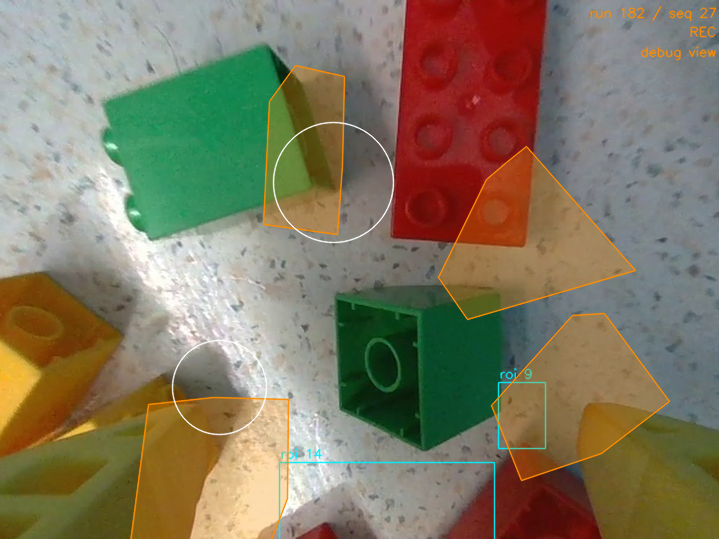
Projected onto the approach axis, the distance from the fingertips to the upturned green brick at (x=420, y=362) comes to 0.5 in.
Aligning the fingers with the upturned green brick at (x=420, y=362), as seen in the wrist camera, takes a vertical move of 0.2 in up.
